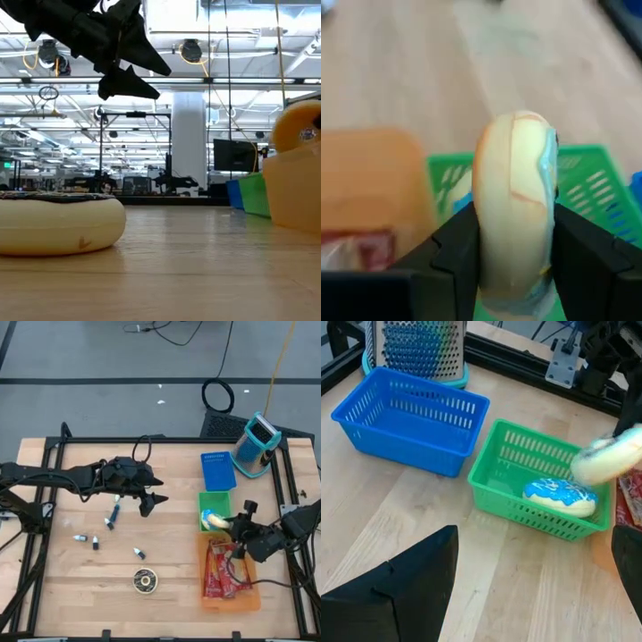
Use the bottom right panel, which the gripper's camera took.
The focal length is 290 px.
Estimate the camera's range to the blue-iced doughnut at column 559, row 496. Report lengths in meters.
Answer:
0.299 m
